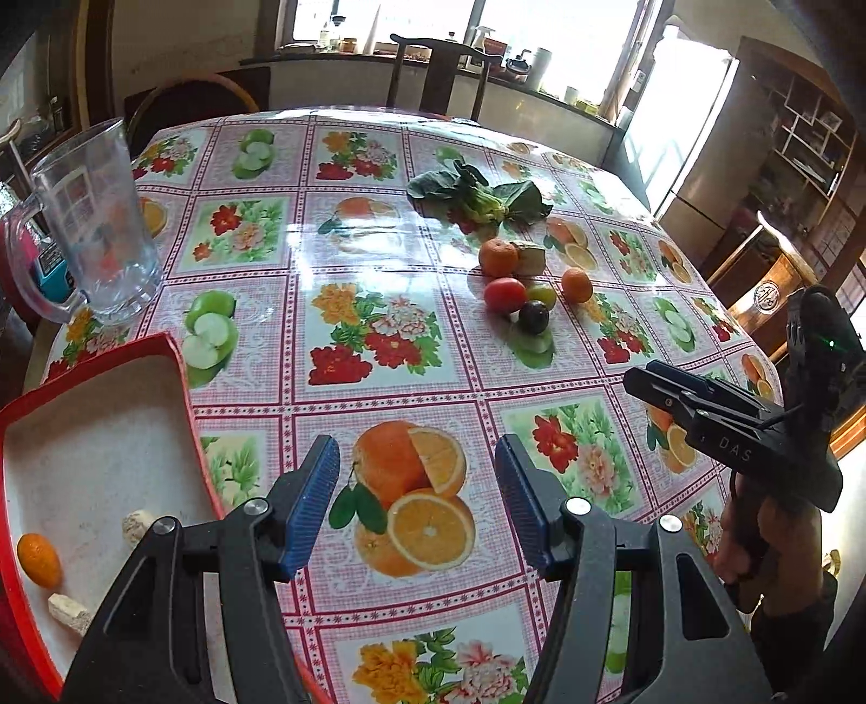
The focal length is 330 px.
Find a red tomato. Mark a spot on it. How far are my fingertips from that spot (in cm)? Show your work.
Where the fingertips would meet: at (415, 441), depth ≈ 13.1 cm
Red tomato: at (503, 294), depth ≈ 25.5 cm
Forward = object depth - fingertip depth = 25.5 - 13.1 = 12.4 cm
Right of the fingertips ≈ 6.9 cm
Down from the fingertips ≈ -8.3 cm
Distance = √(forward² + right² + down²) = √(12.4² + 6.9² + (-8.3)²) = 16.4 cm
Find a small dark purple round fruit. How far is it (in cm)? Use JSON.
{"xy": [533, 316], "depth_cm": 25.2}
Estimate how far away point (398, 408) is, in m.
0.203
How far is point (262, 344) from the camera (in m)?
0.210
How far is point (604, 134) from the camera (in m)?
1.307
